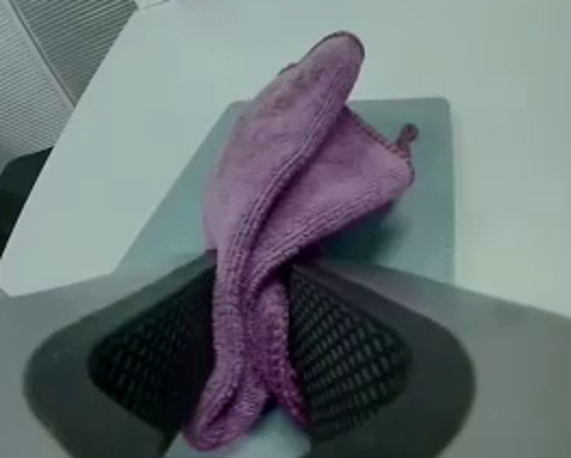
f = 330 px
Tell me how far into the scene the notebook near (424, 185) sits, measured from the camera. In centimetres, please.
14.9 centimetres
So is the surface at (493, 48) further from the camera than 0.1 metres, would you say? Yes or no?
yes
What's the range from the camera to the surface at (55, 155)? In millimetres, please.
277 millimetres
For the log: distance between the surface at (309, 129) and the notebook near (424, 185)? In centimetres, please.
6.7 centimetres
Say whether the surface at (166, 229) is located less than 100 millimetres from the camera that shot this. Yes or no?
no
